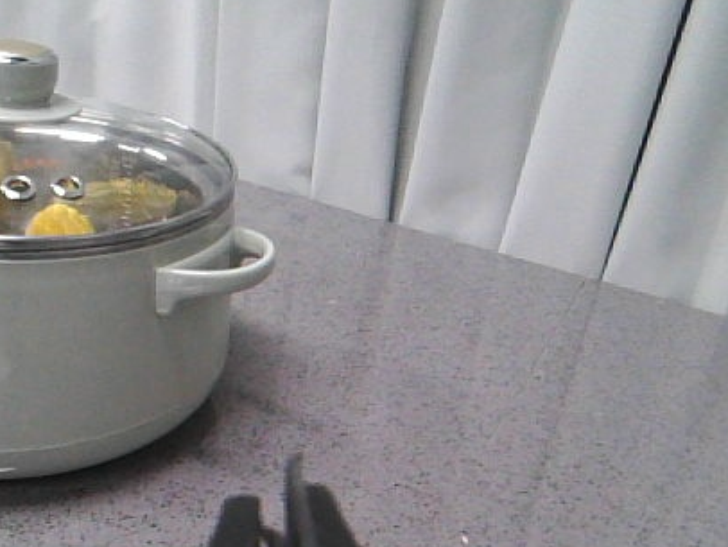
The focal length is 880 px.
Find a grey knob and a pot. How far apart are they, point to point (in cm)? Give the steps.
Grey knob: at (11, 74), depth ~ 44.3 cm
Pot: at (0, 262), depth ~ 37.2 cm
Difference in the image plane ~ 9.9 cm
Depth difference = 44.3 - 37.2 = 7.1 cm
Distance = sqrt(difference in the image plane**2 + depth difference**2) = sqrt(9.9**2 + 7.1**2) = 12.2 cm
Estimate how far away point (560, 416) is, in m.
0.567
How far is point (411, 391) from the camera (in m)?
0.574
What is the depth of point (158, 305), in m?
0.414
